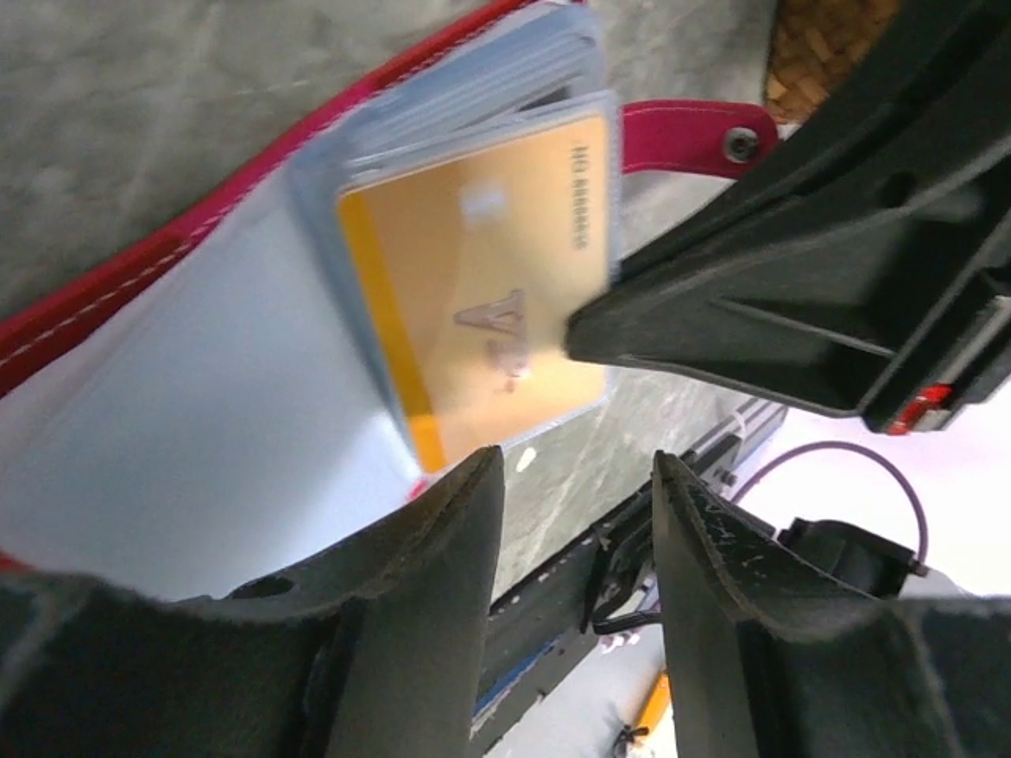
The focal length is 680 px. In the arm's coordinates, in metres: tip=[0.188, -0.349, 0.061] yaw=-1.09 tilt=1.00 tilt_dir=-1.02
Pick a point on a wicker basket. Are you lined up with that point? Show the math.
Wicker basket: pixel (826, 30)
Spot straight below the gripper: (464, 402)
Error right in the picture: about 0.190 m
Error up in the picture: about 0.029 m
Picture right, in the arm's axes = (cos(yaw), sin(yaw)) = (cos(-1.09), sin(-1.09)) = (0.462, -0.887)
Picture up, in the arm's axes = (-sin(yaw), cos(yaw)) = (0.887, 0.462)
Move = error right * picture right + error up * picture up = 0.190 * (0.462, -0.887) + 0.029 * (0.887, 0.462) = (0.114, -0.155) m
New position = tip + move = (0.188, -0.349) + (0.114, -0.155) = (0.302, -0.504) m
Length of the move = sqrt(0.114^2 + (-0.155)^2) = 0.192 m
Lined up (within 0.02 m)? 0.192 >= 0.02, so no
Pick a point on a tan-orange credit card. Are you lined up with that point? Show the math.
Tan-orange credit card: pixel (474, 232)
Spot straight below the gripper: (464, 402)
Error right in the picture: about 0.008 m
Error up in the picture: about 0.043 m
Picture right, in the arm's axes = (cos(yaw), sin(yaw)) = (cos(-1.09), sin(-1.09)) = (0.462, -0.887)
Picture up, in the arm's axes = (-sin(yaw), cos(yaw)) = (0.887, 0.462)
Move = error right * picture right + error up * picture up = 0.008 * (0.462, -0.887) + 0.043 * (0.887, 0.462) = (0.042, 0.013) m
New position = tip + move = (0.188, -0.349) + (0.042, 0.013) = (0.230, -0.336) m
Length of the move = sqrt(0.042^2 + 0.013^2) = 0.044 m
Lined up (within 0.02 m)? 0.044 >= 0.02, so no
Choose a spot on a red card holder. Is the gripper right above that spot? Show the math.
Red card holder: pixel (678, 133)
Spot straight below the gripper: (464, 402)
Error right in the picture: about 0.090 m
Error up in the picture: about 0.030 m
Picture right, in the arm's axes = (cos(yaw), sin(yaw)) = (cos(-1.09), sin(-1.09)) = (0.462, -0.887)
Picture up, in the arm's axes = (-sin(yaw), cos(yaw)) = (0.887, 0.462)
Move = error right * picture right + error up * picture up = 0.090 * (0.462, -0.887) + 0.030 * (0.887, 0.462) = (0.068, -0.066) m
New position = tip + move = (0.188, -0.349) + (0.068, -0.066) = (0.256, -0.415) m
Length of the move = sqrt(0.068^2 + (-0.066)^2) = 0.095 m
Lined up (within 0.02 m)? 0.095 >= 0.02, so no
